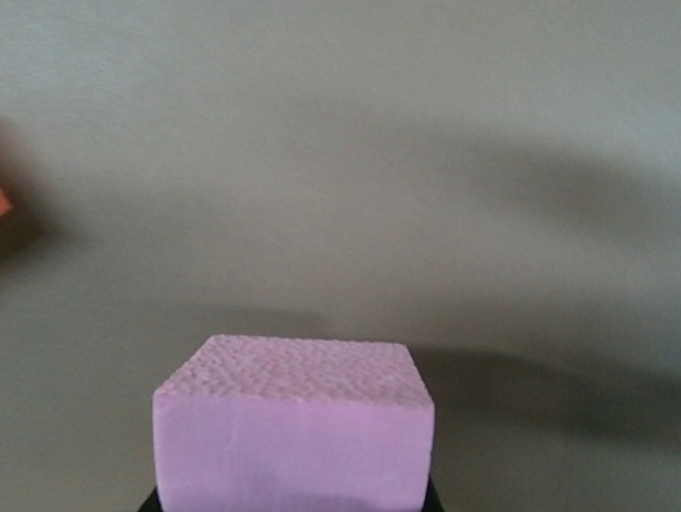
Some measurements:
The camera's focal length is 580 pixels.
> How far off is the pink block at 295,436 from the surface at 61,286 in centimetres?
18.4
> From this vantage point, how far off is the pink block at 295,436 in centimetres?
11.4
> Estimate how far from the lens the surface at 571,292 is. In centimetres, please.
24.5
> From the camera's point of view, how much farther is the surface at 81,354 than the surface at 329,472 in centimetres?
14.3
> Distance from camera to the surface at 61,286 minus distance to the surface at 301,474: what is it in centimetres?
14.0
